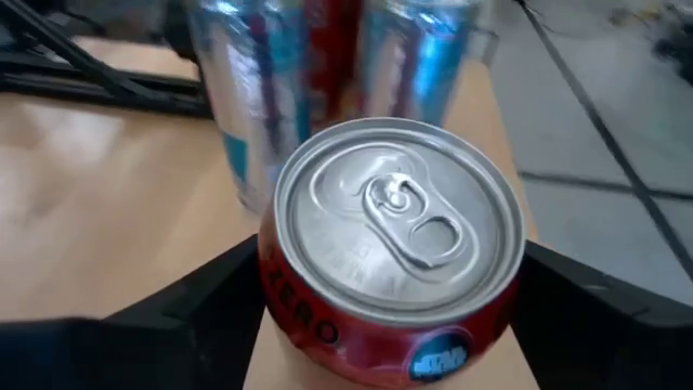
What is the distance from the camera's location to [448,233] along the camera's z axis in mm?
79

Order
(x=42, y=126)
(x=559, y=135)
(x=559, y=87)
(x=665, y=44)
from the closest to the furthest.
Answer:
(x=42, y=126) → (x=559, y=135) → (x=559, y=87) → (x=665, y=44)

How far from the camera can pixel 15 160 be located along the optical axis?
0.465 metres

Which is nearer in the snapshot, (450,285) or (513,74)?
(450,285)

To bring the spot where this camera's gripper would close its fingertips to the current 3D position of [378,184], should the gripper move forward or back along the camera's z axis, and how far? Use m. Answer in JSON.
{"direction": "back", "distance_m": 0.027}

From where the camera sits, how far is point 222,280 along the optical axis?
0.240ft

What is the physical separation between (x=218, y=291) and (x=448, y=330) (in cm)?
4.7

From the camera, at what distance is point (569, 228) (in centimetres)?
154.9

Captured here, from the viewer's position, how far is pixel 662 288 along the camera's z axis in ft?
4.462

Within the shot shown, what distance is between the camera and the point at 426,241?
77mm

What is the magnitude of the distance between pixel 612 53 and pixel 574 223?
2.276m

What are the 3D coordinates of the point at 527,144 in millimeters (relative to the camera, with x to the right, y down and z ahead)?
(1013, -282, 1973)

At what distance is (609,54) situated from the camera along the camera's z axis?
9.628 ft

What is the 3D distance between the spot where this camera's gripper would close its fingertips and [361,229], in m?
0.034

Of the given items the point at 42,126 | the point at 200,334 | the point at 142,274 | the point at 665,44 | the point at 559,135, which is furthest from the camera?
the point at 665,44

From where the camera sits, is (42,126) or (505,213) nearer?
(505,213)

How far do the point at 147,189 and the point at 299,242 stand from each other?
0.441m

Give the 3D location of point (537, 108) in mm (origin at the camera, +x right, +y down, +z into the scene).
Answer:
(1220, -551, 2251)

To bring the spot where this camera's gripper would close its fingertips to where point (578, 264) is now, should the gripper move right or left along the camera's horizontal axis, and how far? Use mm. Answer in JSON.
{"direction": "right", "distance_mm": 42}

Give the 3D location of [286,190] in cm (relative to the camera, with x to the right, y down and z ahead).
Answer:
(-1.4, -0.1, 8.3)

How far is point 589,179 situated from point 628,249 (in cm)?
44.1

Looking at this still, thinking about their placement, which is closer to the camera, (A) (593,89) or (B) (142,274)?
(B) (142,274)

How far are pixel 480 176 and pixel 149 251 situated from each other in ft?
1.279

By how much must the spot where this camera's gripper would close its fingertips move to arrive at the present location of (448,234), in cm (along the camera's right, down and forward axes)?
(1.2, -1.0, -3.0)

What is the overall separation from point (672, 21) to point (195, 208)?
4.169 meters

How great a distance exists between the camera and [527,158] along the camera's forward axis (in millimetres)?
1876

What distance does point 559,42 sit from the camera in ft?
9.974
